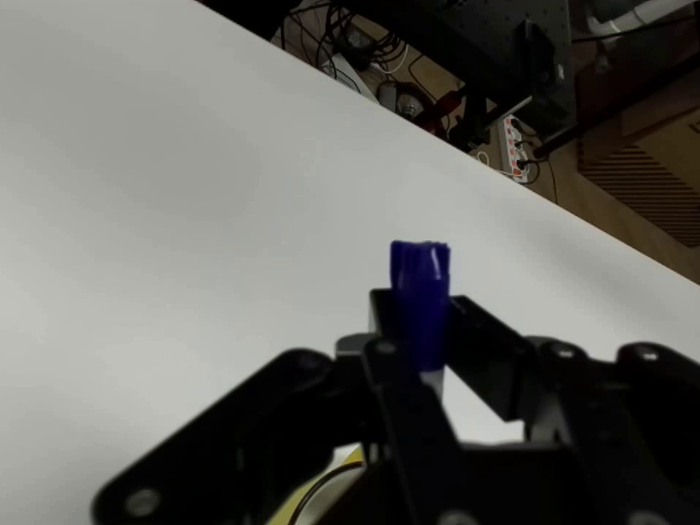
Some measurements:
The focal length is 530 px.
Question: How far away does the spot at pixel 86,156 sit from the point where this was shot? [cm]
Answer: 31.7cm

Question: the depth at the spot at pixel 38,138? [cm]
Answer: 30.5cm

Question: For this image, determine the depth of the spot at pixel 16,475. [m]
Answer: 0.248m

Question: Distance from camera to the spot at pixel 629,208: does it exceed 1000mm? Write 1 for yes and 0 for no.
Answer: 1

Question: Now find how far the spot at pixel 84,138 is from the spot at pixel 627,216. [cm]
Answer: 234.4cm

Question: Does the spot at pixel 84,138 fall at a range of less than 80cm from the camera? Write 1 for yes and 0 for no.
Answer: 1

